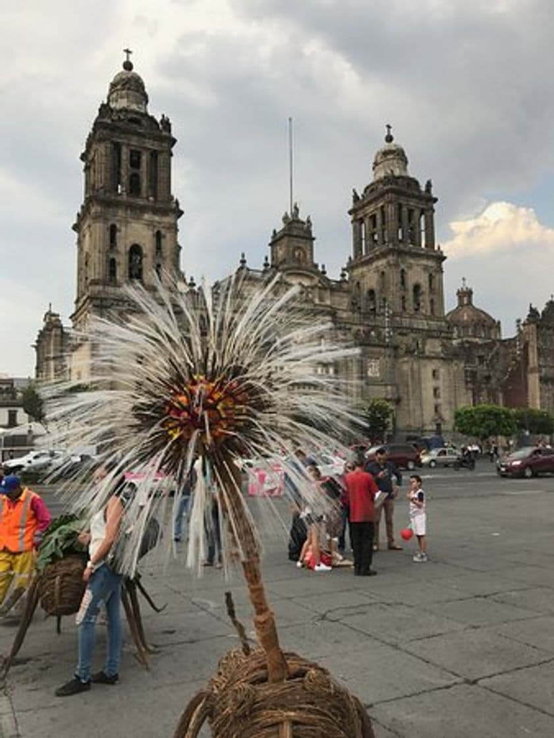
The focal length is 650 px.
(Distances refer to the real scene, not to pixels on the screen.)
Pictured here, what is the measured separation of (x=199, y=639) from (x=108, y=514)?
7.12 feet

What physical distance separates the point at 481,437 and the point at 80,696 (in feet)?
210

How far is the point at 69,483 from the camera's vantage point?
3584 millimetres

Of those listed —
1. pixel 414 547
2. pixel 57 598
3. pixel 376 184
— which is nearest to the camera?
pixel 57 598

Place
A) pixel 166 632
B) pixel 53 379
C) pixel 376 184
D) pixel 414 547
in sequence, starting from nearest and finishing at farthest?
pixel 53 379, pixel 166 632, pixel 414 547, pixel 376 184

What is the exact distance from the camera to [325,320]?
3359mm

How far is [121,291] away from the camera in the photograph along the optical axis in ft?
12.7

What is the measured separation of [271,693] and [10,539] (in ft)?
16.3

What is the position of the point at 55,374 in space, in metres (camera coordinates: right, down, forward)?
(-1.24, 0.03, 3.62)

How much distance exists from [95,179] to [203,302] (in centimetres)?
6208

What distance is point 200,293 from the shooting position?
10.4ft

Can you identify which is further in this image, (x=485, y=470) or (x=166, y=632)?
(x=485, y=470)

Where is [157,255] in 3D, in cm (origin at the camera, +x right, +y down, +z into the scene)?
(-1103, -1045, 6003)

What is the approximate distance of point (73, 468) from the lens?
3666 mm

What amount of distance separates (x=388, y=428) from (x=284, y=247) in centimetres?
2168

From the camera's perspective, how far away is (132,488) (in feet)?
10.6

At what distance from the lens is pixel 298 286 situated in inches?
128

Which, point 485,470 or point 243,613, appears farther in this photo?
point 485,470

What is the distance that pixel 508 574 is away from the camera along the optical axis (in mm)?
8953

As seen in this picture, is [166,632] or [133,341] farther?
[166,632]

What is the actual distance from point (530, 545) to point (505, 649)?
20.7ft

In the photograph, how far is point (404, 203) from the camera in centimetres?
7581

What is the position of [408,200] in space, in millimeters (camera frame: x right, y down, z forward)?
(15368, -19732, 76062)
